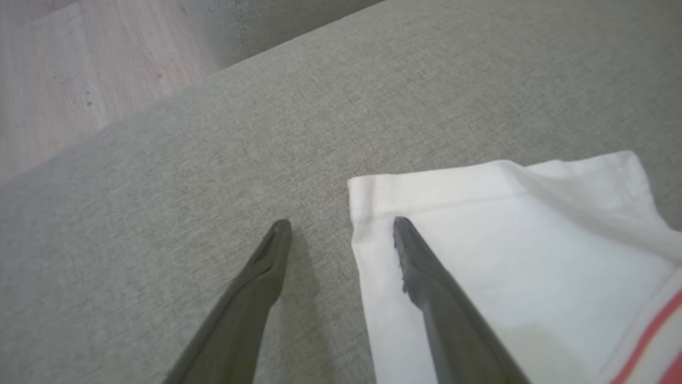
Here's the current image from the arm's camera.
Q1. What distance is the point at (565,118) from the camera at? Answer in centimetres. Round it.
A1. Approximately 12 centimetres.

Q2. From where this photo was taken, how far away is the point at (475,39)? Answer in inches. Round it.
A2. The camera is 5 inches from the point at (475,39).

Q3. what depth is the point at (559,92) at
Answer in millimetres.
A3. The camera is 121 millimetres from the point at (559,92).

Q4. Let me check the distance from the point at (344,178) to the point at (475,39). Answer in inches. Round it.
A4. Around 4 inches, point to point.

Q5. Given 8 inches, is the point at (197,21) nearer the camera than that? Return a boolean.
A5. False

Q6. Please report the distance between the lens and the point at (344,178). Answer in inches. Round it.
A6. Roughly 4 inches from the viewpoint.

